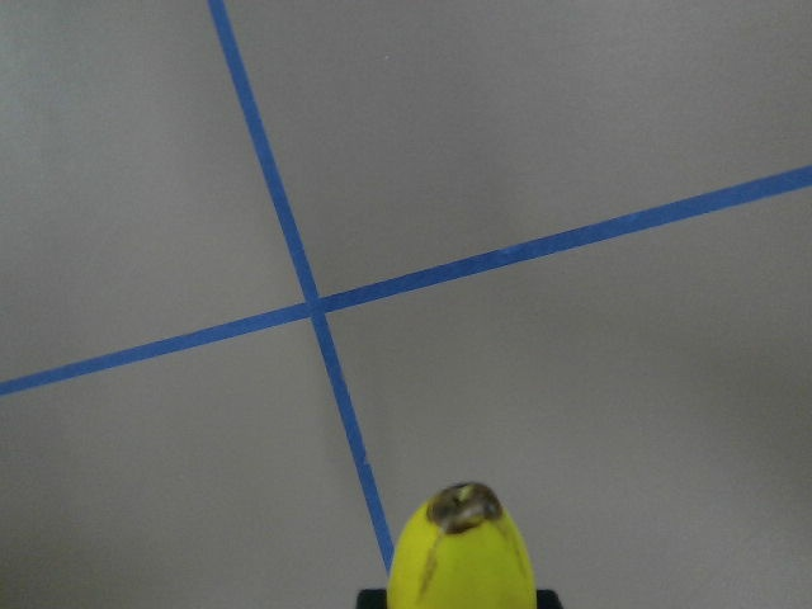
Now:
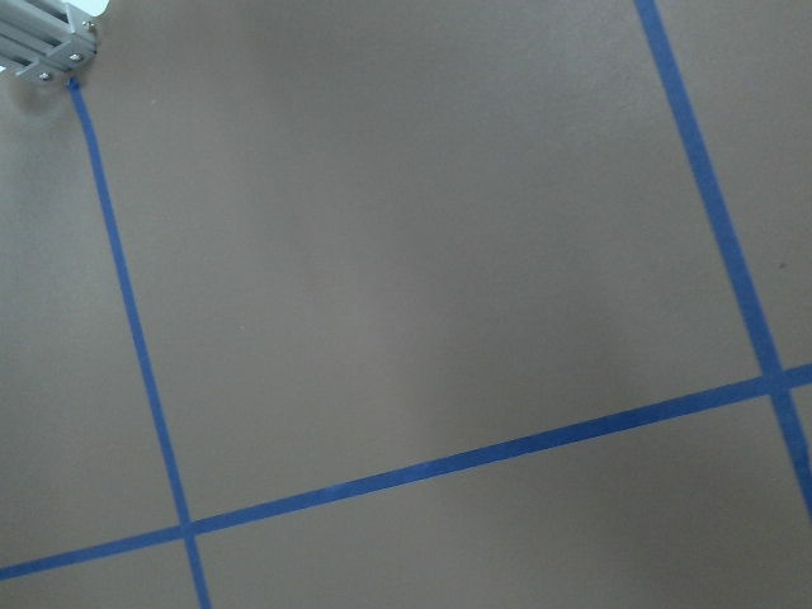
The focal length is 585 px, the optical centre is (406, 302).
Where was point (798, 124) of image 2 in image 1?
out of view
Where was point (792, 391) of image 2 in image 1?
out of view
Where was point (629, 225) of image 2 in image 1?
out of view
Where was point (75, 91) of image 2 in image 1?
out of view
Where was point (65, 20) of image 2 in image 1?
out of view
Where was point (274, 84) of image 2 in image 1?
out of view
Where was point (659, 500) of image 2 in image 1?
out of view
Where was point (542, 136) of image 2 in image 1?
out of view
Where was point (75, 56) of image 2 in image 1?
out of view
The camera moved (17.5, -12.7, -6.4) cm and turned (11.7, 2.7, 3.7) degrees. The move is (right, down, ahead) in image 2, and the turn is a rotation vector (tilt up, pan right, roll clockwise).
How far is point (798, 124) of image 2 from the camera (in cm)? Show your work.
In image 1: out of view, so can't triangulate
Depth by eye ≈ 31.0 cm
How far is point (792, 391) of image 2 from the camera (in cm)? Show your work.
In image 1: out of view, so can't triangulate
Depth by eye ≈ 30.8 cm
